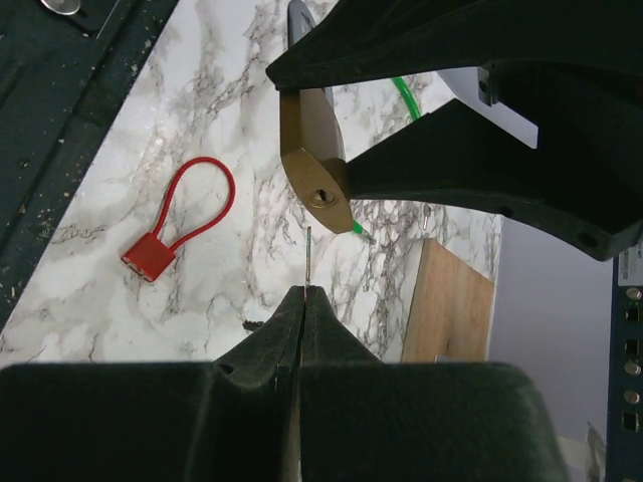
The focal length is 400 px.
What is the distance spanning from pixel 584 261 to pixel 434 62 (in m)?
0.737

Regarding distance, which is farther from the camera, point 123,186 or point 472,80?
point 472,80

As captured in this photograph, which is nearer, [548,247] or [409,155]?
[409,155]

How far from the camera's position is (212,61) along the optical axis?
1.354ft

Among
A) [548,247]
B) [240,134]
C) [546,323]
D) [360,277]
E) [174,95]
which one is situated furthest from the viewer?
[548,247]

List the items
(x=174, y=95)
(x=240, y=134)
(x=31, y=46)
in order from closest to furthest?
(x=31, y=46) < (x=174, y=95) < (x=240, y=134)

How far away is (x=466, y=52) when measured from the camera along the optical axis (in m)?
0.110

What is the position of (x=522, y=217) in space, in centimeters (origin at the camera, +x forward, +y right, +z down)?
(15.9, 8.1, -1.0)

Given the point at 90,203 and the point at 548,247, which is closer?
the point at 90,203

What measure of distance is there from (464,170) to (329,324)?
0.324 feet

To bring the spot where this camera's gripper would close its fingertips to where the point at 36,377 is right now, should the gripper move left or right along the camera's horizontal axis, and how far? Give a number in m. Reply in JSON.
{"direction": "left", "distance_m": 0.019}

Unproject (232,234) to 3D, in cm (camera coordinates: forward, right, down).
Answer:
(41.3, -9.6, -0.9)

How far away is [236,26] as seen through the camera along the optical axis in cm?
43.5

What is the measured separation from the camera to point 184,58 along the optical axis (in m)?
0.392

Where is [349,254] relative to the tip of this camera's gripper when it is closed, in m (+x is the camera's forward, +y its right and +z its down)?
(0.374, 0.039, -0.005)

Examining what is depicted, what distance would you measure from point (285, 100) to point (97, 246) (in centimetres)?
26.3

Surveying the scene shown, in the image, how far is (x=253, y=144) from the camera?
438mm

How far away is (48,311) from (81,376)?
334 mm

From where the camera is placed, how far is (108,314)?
330 mm

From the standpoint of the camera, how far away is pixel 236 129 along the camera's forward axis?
42.6 centimetres

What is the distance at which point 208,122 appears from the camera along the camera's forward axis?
0.404m

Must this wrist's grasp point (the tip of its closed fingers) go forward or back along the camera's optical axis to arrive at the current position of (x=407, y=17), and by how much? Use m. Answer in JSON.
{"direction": "back", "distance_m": 0.023}

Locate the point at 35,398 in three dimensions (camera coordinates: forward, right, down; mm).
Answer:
(32, -24, 13)

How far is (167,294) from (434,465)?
0.370 meters

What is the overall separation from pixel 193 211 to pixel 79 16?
0.614 feet

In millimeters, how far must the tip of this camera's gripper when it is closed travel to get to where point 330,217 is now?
35

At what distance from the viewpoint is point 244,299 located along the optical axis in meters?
0.417
